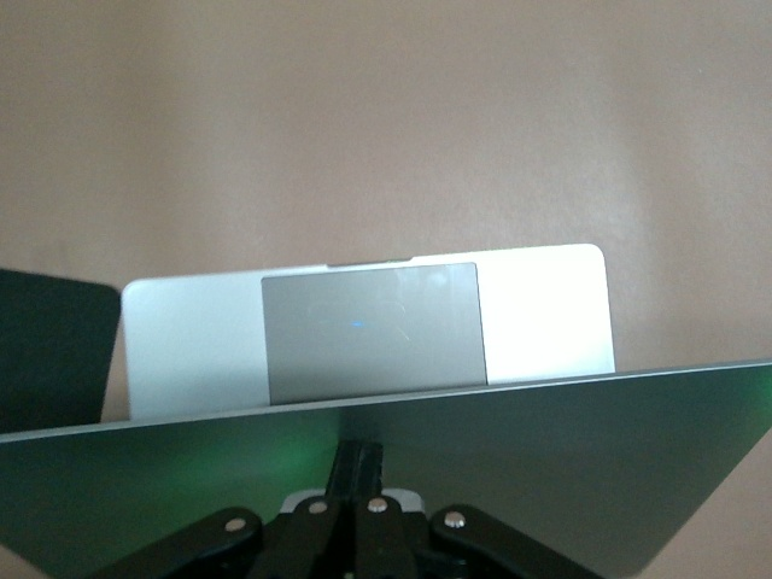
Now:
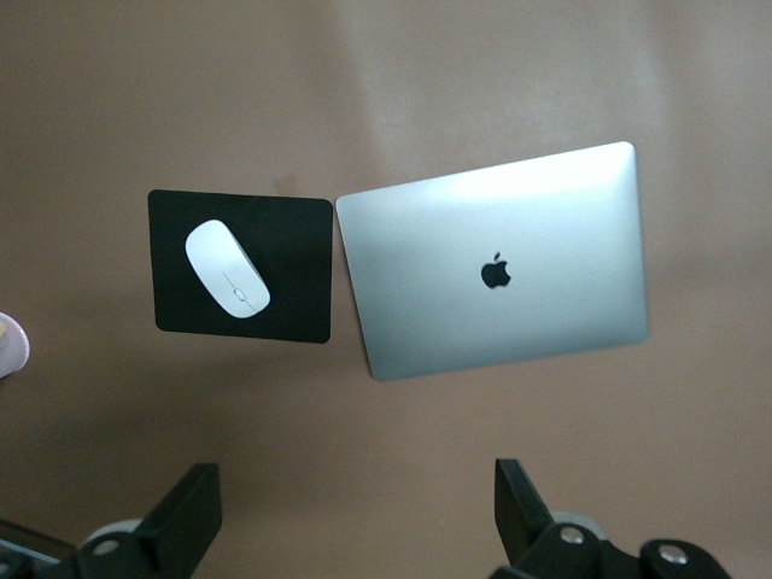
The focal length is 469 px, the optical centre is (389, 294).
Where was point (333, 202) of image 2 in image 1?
[121, 286]
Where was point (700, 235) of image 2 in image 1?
hidden
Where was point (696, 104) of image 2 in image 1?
[683, 209]
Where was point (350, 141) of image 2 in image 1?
[166, 199]
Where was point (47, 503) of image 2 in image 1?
out of view
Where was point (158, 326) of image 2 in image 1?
out of view
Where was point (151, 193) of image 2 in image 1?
out of view
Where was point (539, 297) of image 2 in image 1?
hidden
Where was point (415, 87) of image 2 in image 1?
[281, 133]
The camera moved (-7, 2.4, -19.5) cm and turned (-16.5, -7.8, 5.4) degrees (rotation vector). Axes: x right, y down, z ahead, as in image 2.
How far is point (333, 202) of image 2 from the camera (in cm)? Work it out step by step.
Same point in image 1: (121, 286)
Lens distortion: small
Without the rotation = (121, 286) rotated by (16.5, 7.8, -5.4) degrees = (186, 174)
Parallax in x = 186 − 333 = -147 px
Pixels from centre = 186 − 389 = -203 px
Depth = (focal length × move right − pixels from centre × move ahead) ÷ parallax = (469 × (-7) − (-203) × (-19.5)) ÷ (-147) = (-3283 − 3958.5) ÷ (-147) = -7241.5 ÷ (-147) = 49.3 cm
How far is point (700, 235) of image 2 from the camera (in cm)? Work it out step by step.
Same point in image 1: hidden, so can't triangulate
Depth by eye ≈ 47.3 cm
